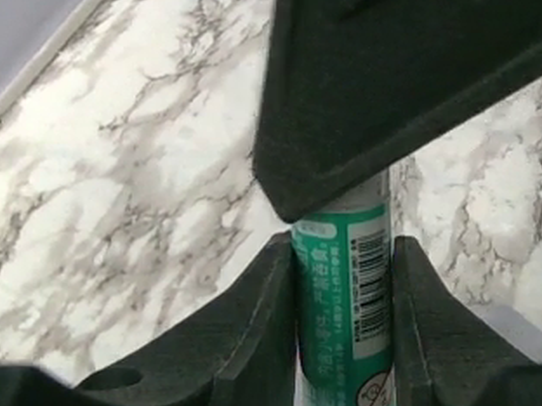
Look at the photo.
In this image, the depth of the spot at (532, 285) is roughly 40.0 centimetres.
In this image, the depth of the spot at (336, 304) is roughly 12.7 centimetres.
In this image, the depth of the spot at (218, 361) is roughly 8.5 centimetres.
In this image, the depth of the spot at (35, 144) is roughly 54.2 centimetres.
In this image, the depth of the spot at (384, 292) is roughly 12.9 centimetres.
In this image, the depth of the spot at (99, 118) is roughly 53.8 centimetres.
